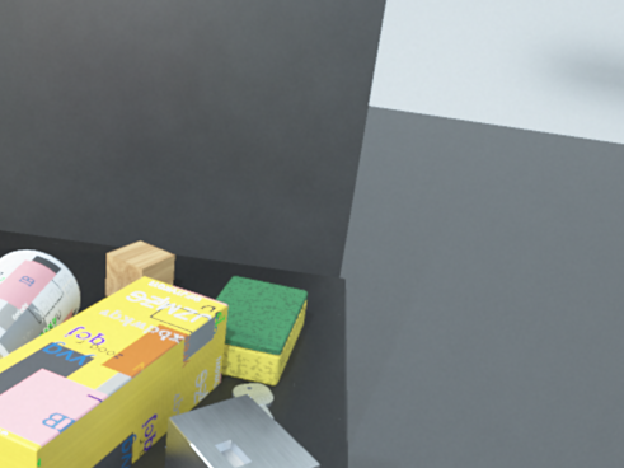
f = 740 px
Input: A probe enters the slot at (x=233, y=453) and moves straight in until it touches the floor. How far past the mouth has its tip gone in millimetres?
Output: 6 mm
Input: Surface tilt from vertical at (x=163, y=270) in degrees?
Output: 0°
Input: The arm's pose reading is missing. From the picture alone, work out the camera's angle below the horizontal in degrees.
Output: 22°
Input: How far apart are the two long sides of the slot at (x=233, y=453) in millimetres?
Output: 11 mm
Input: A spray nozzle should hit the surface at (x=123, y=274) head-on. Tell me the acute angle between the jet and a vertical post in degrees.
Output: 90°
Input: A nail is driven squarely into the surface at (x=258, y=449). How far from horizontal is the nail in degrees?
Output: 90°
